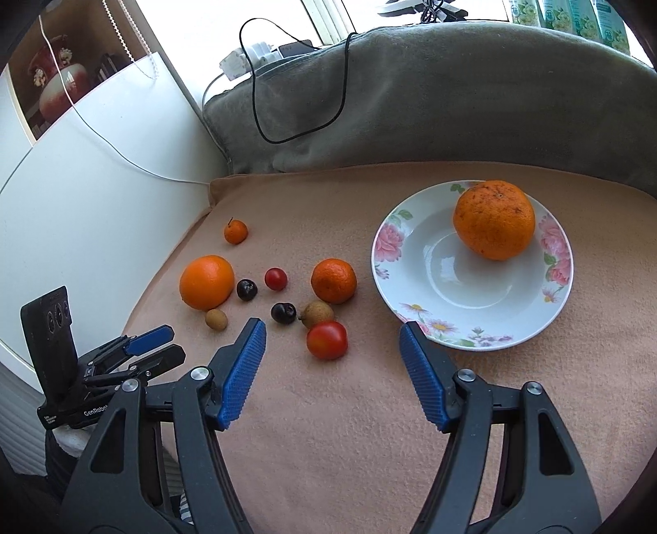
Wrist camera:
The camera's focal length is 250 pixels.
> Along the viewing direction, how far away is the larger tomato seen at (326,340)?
7.4 in
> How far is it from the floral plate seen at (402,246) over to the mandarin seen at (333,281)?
2.8 in
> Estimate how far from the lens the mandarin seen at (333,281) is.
8.5 in
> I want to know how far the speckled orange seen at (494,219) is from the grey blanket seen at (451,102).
5.9 in
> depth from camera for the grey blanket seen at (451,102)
8.3 in
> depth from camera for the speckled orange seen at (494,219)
6.2 in
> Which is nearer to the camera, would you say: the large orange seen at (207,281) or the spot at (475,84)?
The spot at (475,84)
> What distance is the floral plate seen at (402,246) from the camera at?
8.9 in
